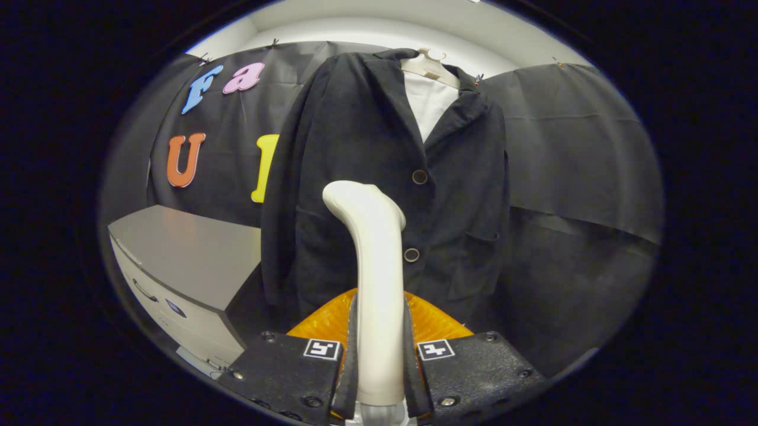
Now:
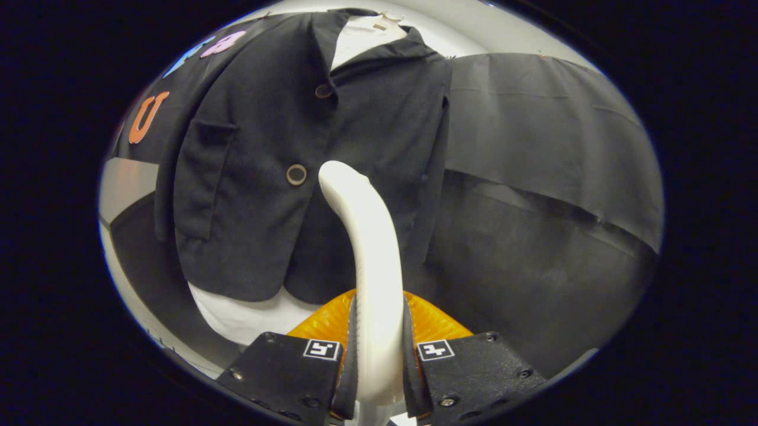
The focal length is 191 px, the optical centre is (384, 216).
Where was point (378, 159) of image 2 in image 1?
[470, 228]
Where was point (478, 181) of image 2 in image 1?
[533, 214]
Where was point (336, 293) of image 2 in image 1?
hidden
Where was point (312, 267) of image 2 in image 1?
hidden
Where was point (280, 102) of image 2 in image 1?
[388, 188]
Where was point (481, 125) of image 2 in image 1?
[530, 158]
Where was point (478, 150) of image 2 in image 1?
[531, 184]
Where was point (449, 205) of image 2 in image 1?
[512, 236]
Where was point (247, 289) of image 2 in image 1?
hidden
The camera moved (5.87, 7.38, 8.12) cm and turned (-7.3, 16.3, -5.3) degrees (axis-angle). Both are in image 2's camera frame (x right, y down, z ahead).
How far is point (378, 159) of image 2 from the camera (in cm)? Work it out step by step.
In image 1: (470, 228)
Lens distortion: too large to triangulate
Depth ≈ 22.7 cm
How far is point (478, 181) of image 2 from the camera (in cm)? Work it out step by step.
In image 1: (533, 214)
Lens distortion: too large to triangulate
Depth ≈ 47.9 cm
